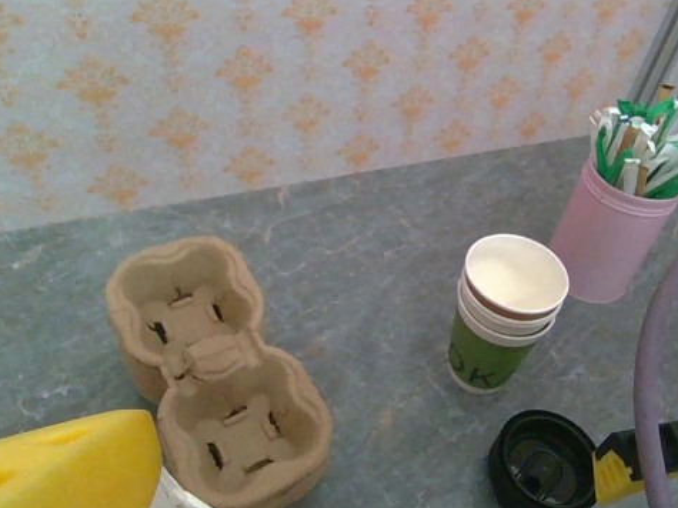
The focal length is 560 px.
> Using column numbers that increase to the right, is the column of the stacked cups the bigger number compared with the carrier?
yes
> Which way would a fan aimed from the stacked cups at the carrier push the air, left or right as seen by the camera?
left
